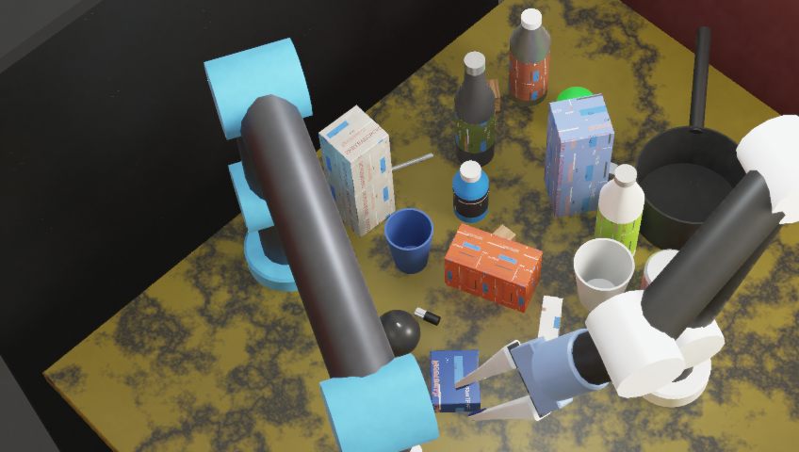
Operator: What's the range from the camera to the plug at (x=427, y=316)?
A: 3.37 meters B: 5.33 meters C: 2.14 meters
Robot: C: 2.14 meters
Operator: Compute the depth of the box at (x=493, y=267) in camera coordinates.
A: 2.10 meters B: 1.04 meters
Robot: A: 2.10 meters
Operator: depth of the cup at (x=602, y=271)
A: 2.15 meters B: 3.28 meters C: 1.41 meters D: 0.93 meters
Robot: A: 2.15 meters
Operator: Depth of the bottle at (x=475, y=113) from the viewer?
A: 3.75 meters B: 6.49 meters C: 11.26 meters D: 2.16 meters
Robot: D: 2.16 meters
